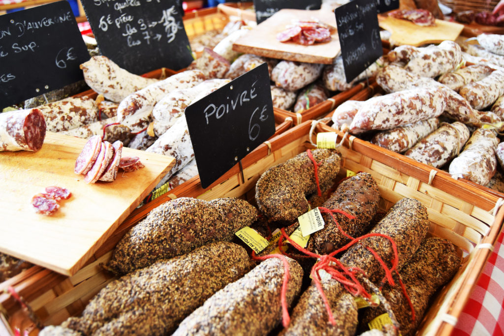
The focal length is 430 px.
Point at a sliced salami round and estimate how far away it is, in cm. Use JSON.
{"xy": [113, 164], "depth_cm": 48.8}
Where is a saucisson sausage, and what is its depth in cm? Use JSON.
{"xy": [179, 230], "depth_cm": 45.4}
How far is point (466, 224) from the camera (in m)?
0.540
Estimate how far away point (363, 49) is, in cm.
77.4
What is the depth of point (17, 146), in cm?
52.3
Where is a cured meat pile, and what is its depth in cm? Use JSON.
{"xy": [306, 33], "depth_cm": 82.2}
